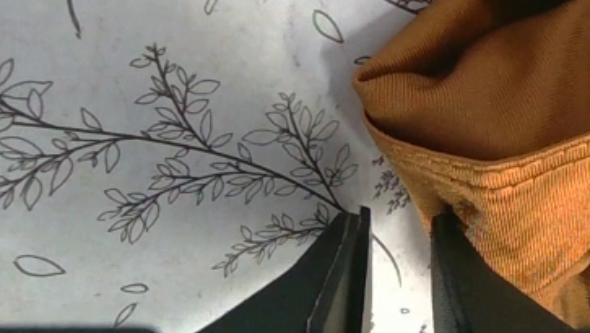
the surface at (423,31) distance from lens (millimeters) = 130
closest to lens, the surface at (342,218) or the surface at (418,249) = surface at (342,218)
depth at the surface at (160,69) (millimeters) = 114
the surface at (569,137) depth value (millimeters) = 117
depth reading for the surface at (563,39) (millimeters) = 124
depth of the surface at (82,148) (millimeters) = 115
